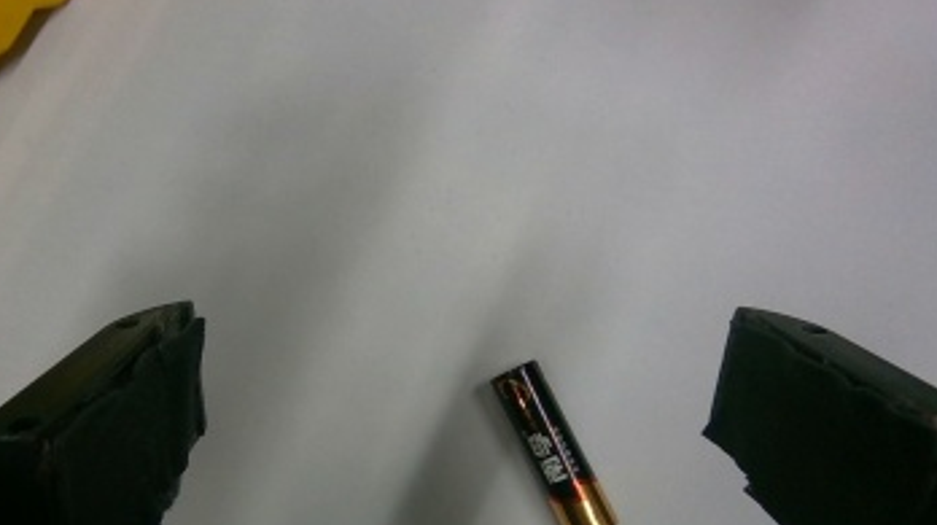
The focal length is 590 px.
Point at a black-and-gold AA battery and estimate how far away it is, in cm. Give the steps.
Pixel: (580, 504)
Edges: (533, 464), (576, 443)
Span in pixels = √((576 - 533)² + (464 - 443)²) = 48 px
Real span ≈ 1.3 cm
Depth = focal length × real span / span in pixels = 590 × 1.3 / 48 = 16.0 cm
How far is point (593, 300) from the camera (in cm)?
17.4
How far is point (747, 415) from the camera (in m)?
0.085
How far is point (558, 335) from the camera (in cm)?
17.2
